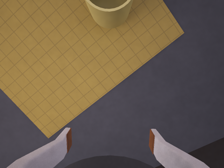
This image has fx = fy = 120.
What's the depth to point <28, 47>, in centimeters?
The distance from the camera to point <28, 47> is 24.5 cm.
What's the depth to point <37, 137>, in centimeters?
The distance from the camera to point <37, 137> is 28.0 cm.
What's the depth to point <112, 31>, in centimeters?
The distance from the camera to point <112, 31> is 23.8 cm.
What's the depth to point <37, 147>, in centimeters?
The distance from the camera to point <37, 147> is 28.4 cm.
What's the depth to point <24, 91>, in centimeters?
The distance from the camera to point <24, 91> is 26.0 cm.
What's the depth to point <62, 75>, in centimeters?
The distance from the camera to point <62, 75> is 25.4 cm.
